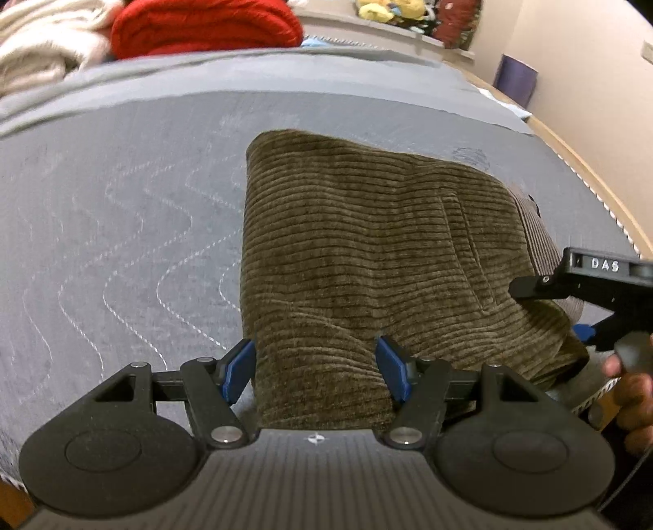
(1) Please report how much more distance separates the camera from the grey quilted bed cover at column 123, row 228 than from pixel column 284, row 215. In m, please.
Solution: about 0.071 metres
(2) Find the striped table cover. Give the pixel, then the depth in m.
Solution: not in this picture
